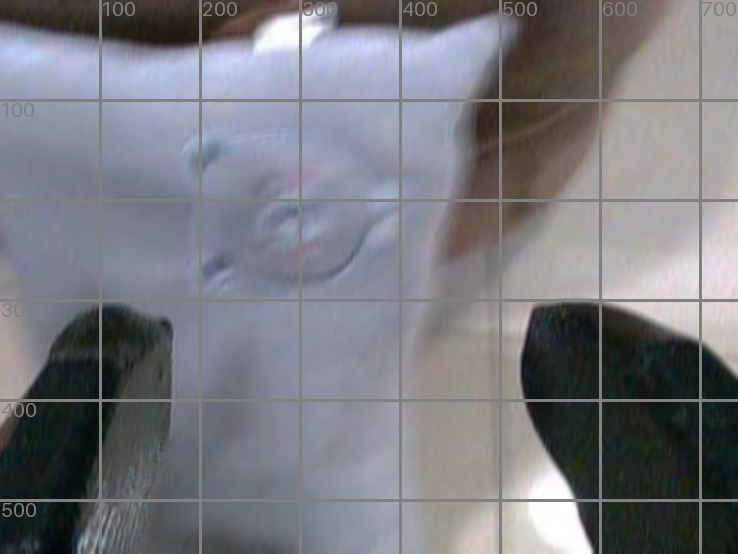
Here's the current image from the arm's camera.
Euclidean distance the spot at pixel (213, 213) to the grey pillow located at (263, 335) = 65 mm
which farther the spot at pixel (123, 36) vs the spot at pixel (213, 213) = the spot at pixel (123, 36)
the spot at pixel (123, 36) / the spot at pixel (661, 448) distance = 361 mm
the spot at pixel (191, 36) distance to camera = 367 mm
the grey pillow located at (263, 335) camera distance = 344 mm
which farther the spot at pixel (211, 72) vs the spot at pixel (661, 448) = the spot at pixel (211, 72)
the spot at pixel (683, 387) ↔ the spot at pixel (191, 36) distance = 345 mm
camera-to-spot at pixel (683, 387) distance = 74 mm
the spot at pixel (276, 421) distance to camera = 367 mm
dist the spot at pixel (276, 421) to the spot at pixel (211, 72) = 173 mm
